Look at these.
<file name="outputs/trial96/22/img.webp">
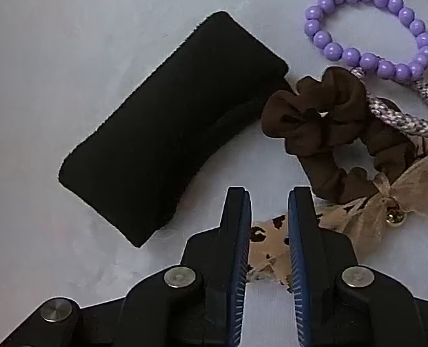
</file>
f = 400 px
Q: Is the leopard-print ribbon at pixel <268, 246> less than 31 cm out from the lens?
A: yes
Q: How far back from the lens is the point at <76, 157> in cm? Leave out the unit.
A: 16.9
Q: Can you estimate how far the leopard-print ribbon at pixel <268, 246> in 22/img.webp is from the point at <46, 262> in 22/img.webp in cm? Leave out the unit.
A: 11.2
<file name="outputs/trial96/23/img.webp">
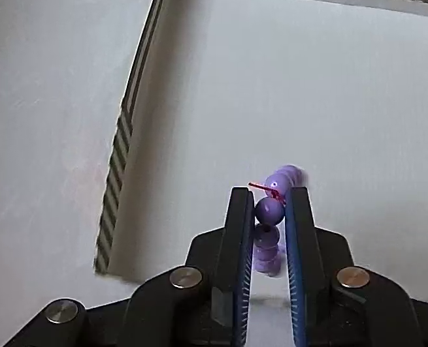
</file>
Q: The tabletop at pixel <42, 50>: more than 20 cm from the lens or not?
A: yes
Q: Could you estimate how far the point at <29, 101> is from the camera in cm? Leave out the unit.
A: 28.0
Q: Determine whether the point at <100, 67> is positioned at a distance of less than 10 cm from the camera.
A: no
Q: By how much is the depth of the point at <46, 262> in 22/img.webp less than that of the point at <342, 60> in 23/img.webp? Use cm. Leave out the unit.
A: 7.8
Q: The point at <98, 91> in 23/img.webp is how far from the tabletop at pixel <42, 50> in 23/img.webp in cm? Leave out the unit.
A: 6.6
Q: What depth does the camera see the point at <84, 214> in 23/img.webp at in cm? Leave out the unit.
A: 25.6
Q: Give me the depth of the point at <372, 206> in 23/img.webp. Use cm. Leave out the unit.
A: 24.3
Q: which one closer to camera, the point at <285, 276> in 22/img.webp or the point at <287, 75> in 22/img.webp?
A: point at <285, 276> in 22/img.webp
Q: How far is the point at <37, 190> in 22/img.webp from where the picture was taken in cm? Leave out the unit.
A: 19.6
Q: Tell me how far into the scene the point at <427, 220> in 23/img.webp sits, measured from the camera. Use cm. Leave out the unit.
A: 23.8
